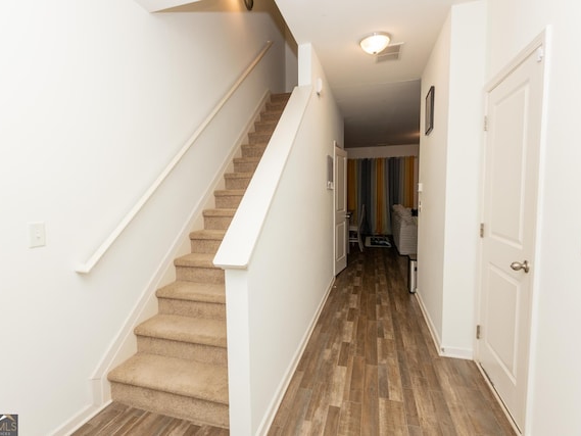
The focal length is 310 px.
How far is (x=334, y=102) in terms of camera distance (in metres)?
4.40

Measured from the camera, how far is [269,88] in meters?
4.89

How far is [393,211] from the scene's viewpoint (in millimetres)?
7650

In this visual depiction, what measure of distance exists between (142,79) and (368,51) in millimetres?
1888

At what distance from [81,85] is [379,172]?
8.35 metres

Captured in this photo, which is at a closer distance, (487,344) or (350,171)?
(487,344)

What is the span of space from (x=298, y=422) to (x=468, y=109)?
2.31 m

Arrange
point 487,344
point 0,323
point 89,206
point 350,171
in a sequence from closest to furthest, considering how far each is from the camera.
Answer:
point 0,323
point 89,206
point 487,344
point 350,171

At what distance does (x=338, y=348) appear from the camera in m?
2.51

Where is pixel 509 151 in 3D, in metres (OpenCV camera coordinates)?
(1.24, -0.38, 1.80)

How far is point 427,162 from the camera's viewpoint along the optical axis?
3163 millimetres

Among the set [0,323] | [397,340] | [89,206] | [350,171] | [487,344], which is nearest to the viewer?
[0,323]

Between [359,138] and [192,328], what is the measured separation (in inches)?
278

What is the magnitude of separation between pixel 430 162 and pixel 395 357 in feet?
5.89

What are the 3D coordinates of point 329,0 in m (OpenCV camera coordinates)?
(0.27, -1.51, 2.15)

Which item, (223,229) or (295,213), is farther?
(223,229)

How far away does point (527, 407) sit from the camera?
5.07 feet

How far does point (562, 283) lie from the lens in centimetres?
131

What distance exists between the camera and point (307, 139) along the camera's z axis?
275cm

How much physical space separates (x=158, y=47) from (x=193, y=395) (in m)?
2.42

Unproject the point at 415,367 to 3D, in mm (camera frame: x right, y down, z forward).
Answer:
(898, 1079, 2258)

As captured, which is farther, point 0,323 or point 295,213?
point 295,213

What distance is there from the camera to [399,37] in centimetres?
269
